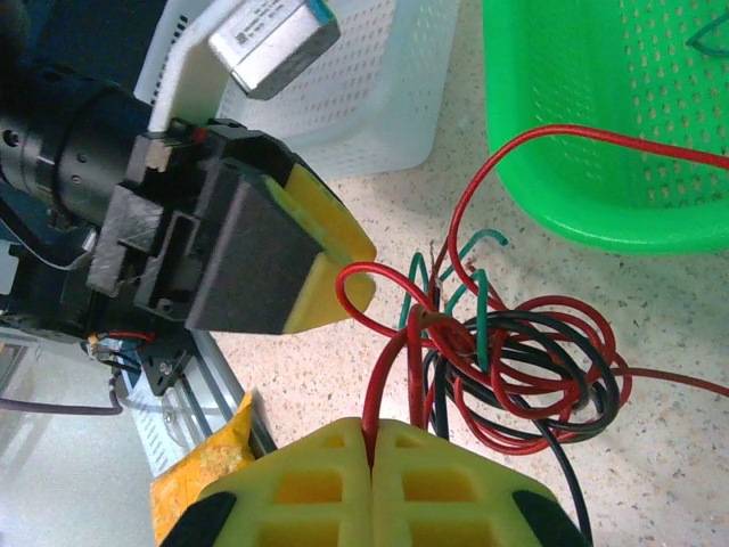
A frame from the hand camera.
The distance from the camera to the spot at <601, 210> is 155 millimeters.
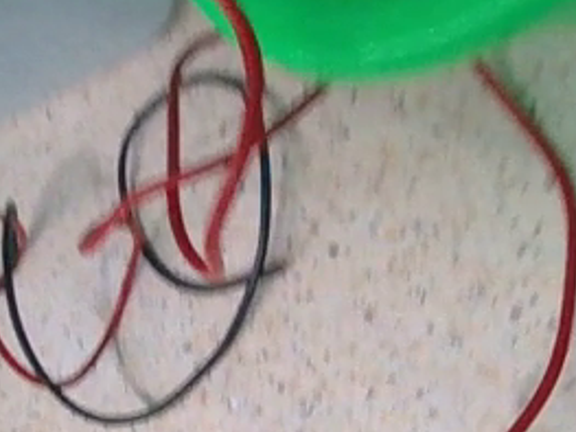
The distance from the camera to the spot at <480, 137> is 238 millimeters.
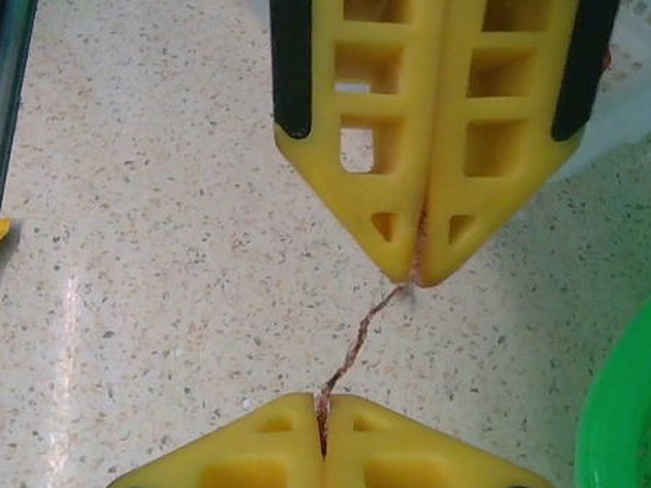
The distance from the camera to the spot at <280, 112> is 87 millimeters.
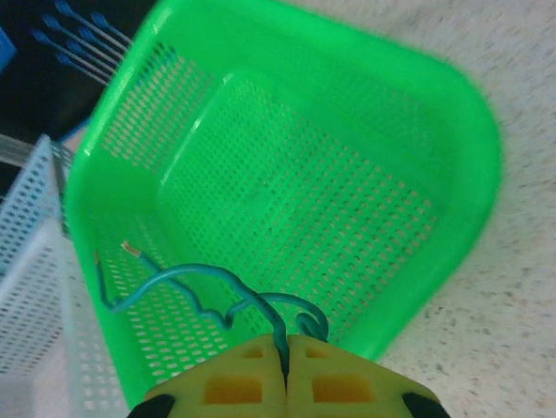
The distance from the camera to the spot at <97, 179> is 402 millimeters.
